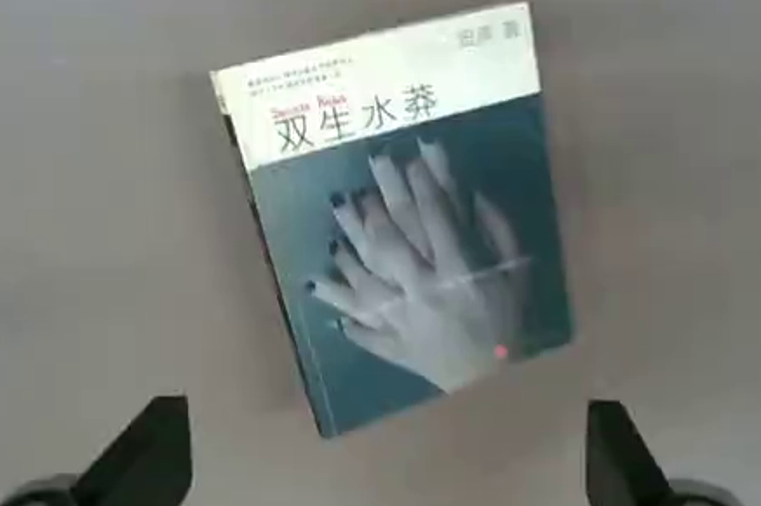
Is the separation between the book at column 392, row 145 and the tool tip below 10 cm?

No.

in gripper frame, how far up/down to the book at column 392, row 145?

4.9 cm up.

